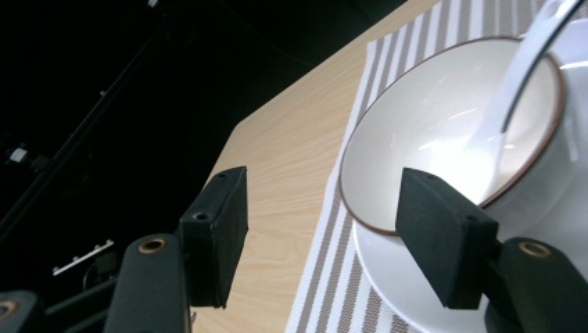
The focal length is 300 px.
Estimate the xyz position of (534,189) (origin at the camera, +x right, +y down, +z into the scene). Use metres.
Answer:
(0.093, 0.009, 0.116)

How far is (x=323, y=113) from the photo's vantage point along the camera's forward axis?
1.417 ft

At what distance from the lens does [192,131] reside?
1377mm

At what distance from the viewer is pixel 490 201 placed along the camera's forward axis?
0.376ft

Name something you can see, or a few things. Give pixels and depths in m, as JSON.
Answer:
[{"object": "placemat", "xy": [333, 255], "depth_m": 0.264}, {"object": "bowl", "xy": [450, 132], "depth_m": 0.182}]

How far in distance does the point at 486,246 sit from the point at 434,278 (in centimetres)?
1.8

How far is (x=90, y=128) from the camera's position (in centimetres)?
110.9

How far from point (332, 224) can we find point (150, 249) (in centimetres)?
23.3

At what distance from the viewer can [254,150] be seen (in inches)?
23.14

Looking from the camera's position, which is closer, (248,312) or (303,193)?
(248,312)

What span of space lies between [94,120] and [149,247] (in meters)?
1.284

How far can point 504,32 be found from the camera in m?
0.245

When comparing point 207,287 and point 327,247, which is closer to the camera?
point 207,287

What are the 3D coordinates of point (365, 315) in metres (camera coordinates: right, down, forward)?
(0.050, 0.104, 0.208)

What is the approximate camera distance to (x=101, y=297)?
64 millimetres

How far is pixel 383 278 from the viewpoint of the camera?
19.2 centimetres

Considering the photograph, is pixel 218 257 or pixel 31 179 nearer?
pixel 218 257

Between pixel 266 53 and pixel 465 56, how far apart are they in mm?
1520
